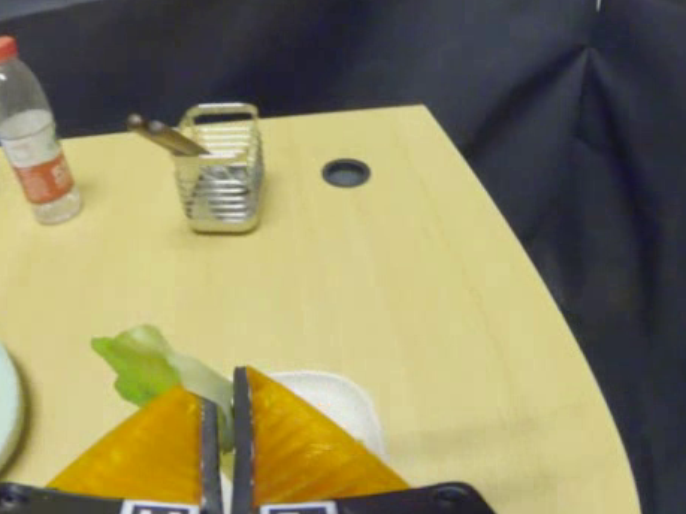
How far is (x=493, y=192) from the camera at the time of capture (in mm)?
933

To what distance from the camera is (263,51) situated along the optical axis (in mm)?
681

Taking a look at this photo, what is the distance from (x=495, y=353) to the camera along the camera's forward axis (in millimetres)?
361

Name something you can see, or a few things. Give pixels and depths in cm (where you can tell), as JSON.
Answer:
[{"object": "pale green leafy greens", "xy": [151, 362]}, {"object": "white tray", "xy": [344, 402], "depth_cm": 32.2}, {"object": "light wooden table", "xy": [402, 290], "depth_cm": 41.3}]

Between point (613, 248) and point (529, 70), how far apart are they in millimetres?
383

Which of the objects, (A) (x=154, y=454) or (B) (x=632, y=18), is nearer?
(A) (x=154, y=454)

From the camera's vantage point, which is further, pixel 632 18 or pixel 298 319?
pixel 632 18

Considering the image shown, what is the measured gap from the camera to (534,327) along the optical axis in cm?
37.8

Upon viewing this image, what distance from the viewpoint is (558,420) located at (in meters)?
0.31

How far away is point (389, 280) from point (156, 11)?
1.851ft

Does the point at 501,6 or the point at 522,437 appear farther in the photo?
the point at 501,6

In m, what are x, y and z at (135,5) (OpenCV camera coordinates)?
(-0.300, -0.426, 0.573)

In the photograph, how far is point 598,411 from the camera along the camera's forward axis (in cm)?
31.2

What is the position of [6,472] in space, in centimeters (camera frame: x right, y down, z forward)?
(-21.7, 19.7, 24.7)

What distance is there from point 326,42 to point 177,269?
50.1cm

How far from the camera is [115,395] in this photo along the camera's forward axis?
0.32m

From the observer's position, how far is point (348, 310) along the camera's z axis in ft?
1.31

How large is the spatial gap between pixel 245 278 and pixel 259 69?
46.1 cm
